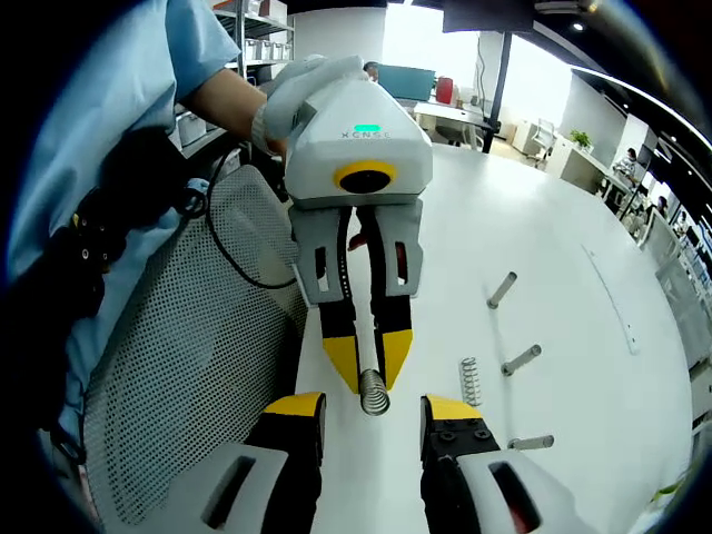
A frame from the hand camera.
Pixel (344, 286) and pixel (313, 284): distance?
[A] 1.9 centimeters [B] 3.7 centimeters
A

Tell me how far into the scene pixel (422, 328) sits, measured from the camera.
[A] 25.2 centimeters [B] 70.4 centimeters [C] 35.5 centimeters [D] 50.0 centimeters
A

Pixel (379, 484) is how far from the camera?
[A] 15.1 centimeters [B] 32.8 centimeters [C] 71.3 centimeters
A

